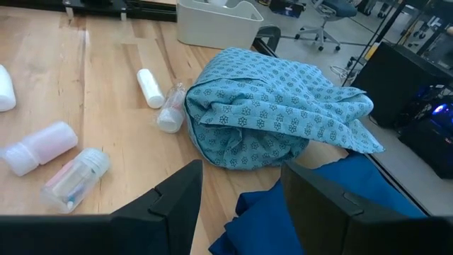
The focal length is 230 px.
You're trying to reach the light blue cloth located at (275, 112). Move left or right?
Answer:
right
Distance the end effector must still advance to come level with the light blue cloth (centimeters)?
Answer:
13.5
